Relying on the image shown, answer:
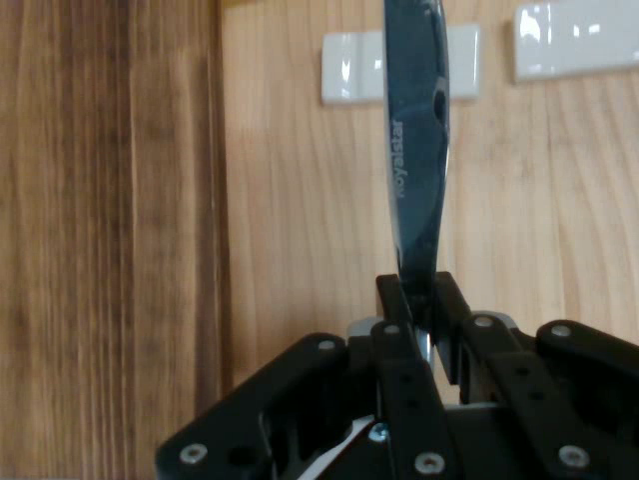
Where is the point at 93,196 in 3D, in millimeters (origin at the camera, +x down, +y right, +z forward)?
(-28, -148, 397)

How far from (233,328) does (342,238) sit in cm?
9.8

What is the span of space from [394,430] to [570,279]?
296 mm

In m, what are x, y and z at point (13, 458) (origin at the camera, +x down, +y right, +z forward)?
(0.155, -0.217, 0.431)

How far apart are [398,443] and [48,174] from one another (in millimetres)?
374

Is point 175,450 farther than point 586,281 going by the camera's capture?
No

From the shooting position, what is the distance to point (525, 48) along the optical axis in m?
0.37

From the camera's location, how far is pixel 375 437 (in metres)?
0.11

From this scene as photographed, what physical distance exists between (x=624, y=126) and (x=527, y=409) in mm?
308

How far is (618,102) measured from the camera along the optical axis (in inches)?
14.31

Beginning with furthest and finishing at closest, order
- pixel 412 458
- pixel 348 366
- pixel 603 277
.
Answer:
pixel 603 277
pixel 348 366
pixel 412 458

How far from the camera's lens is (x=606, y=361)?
0.442ft

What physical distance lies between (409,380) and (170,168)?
0.29m

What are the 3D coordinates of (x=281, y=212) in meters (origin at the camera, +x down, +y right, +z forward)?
(-0.018, -0.027, 0.413)

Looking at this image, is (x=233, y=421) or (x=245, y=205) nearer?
(x=233, y=421)

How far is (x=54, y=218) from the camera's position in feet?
1.34

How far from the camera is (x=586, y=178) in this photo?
14.41 inches

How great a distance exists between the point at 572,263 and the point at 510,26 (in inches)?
6.03

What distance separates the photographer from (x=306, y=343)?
0.15 m

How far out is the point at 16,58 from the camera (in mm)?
424

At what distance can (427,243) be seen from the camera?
0.18 metres

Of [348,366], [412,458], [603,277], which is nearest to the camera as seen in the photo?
[412,458]
